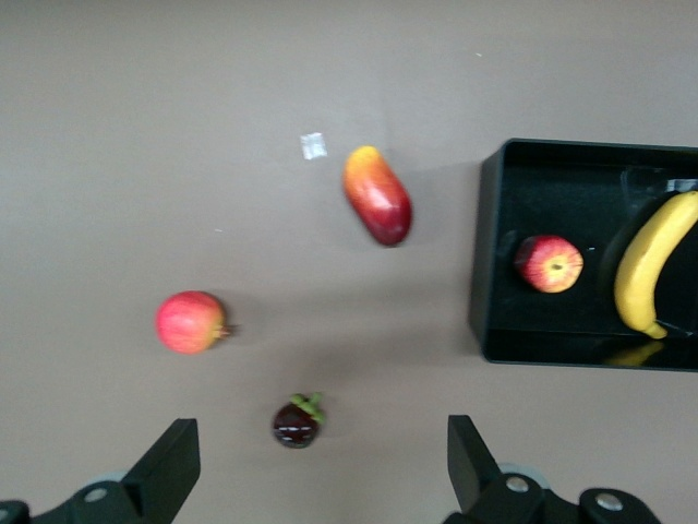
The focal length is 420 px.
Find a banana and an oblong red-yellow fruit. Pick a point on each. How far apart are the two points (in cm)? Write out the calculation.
Banana: pixel (665, 229), depth ≈ 50.3 cm
Oblong red-yellow fruit: pixel (378, 199), depth ≈ 48.0 cm
Offset across the image ≈ 34.8 cm
Depth offset = 50.3 − 48.0 = 2.3 cm
Distance = √(offset across the image² + depth offset²) = √(34.8² + 2.3²) = 34.9 cm
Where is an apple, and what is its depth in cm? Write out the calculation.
Location: (549, 262)
Edges: (521, 244), (575, 280)
Apparent size = √((575 − 521)² + (280 − 244)²) = 65 px
True size ≈ 7.2 cm
Distance from the camera = focal length × true size / apparent size = 420 × 7.2 / 65 = 46.5 cm
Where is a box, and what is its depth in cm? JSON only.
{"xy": [590, 193], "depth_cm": 53.1}
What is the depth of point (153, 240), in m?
0.547
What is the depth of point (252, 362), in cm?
57.2
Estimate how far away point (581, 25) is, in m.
0.500
